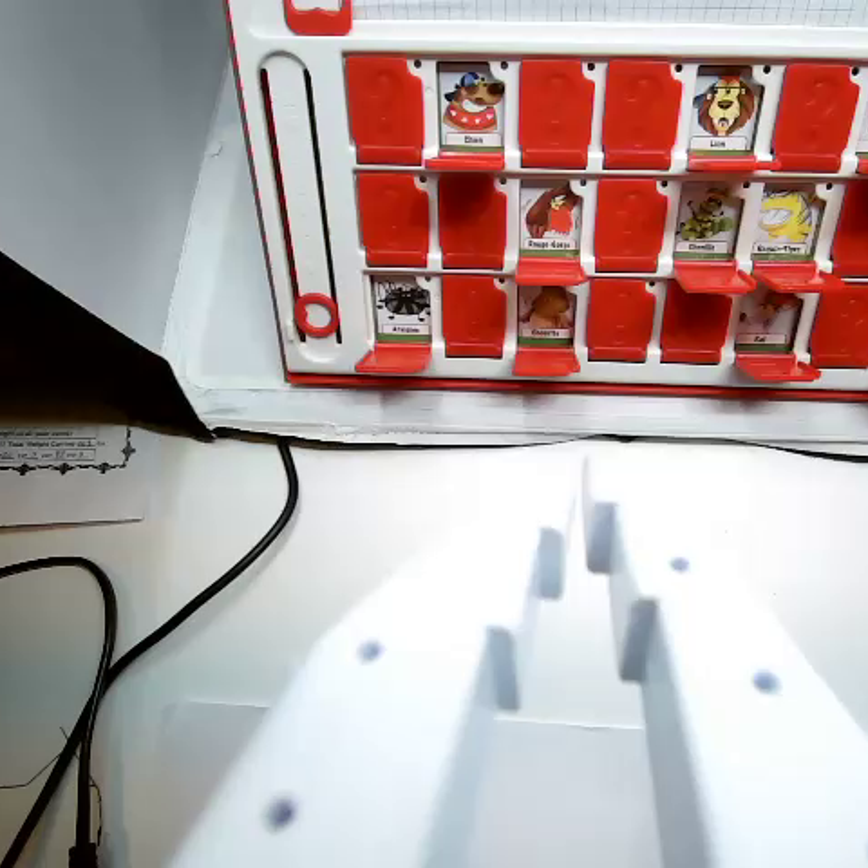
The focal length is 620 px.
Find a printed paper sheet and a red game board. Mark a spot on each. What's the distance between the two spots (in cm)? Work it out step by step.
Printed paper sheet: at (29, 471), depth ≈ 29.6 cm
Red game board: at (635, 384), depth ≈ 28.6 cm
Difference across the image ≈ 28.6 cm
Depth difference = 29.6 − 28.6 = 1.0 cm
Total distance = √(difference across the image² + depth difference²) = √(28.6² + 1.0²) = 28.6 cm
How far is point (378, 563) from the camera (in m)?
0.278
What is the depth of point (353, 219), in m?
0.257
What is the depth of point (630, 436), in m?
0.296
